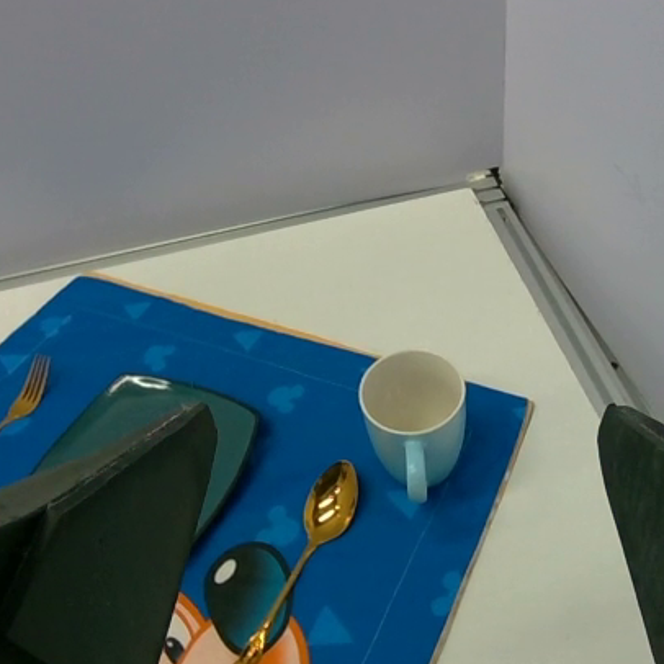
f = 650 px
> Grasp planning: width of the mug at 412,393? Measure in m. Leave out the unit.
0.077
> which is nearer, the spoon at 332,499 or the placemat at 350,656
placemat
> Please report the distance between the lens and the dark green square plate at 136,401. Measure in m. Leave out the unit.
0.630
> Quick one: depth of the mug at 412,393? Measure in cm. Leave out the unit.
54.3
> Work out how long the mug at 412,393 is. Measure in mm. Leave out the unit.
110
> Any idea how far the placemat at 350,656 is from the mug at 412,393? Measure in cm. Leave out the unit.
20.4
